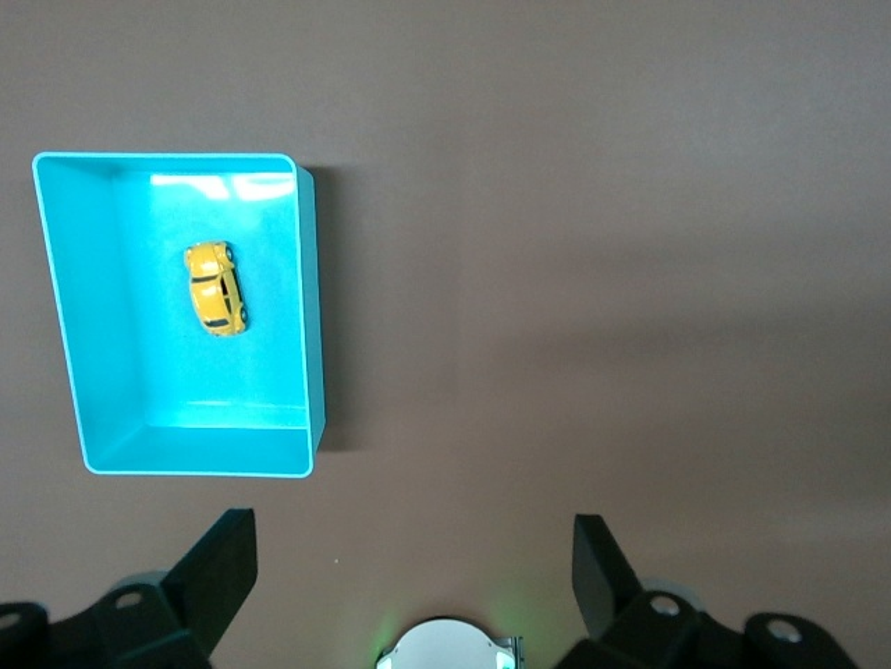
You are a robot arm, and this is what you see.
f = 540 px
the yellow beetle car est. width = 4.9 cm
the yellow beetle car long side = 10.3 cm
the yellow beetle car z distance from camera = 58.2 cm
